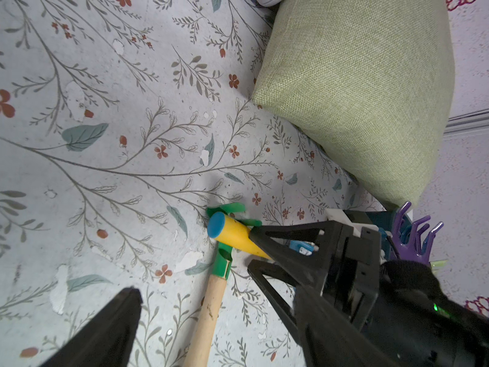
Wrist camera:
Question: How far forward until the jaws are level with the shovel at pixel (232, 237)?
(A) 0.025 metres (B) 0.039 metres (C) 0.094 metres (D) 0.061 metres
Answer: C

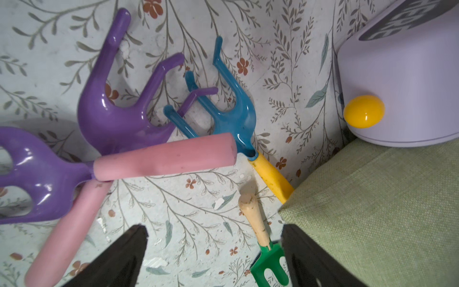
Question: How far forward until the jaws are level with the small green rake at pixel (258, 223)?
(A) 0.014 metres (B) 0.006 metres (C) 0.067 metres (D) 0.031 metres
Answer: C

